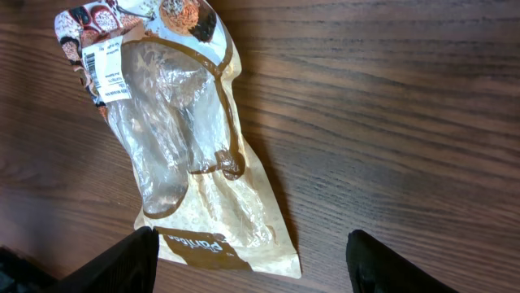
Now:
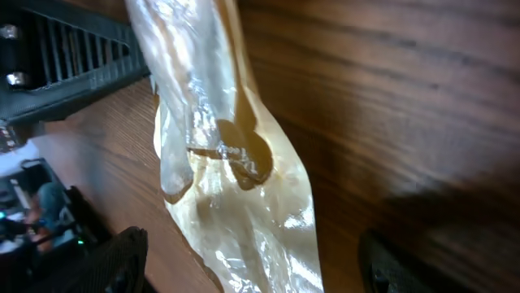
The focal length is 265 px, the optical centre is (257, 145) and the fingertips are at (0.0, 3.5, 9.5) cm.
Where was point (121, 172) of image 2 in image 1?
[86, 215]
